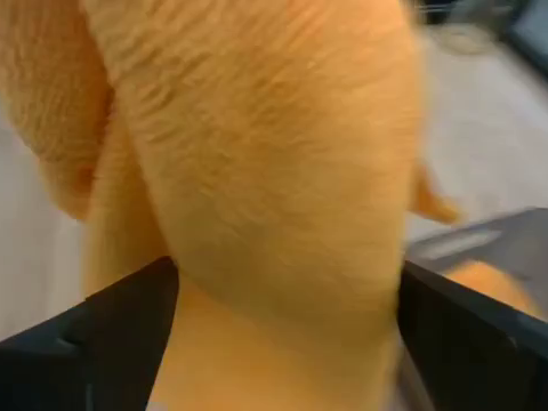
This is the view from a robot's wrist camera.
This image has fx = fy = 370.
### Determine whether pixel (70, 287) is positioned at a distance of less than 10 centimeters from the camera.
no

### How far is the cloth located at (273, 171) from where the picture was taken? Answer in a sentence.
The camera is 7.9 centimeters from the cloth located at (273, 171).

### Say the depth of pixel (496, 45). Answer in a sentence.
That's 54.3 centimeters.

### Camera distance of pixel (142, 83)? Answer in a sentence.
It's 7.3 centimeters away.

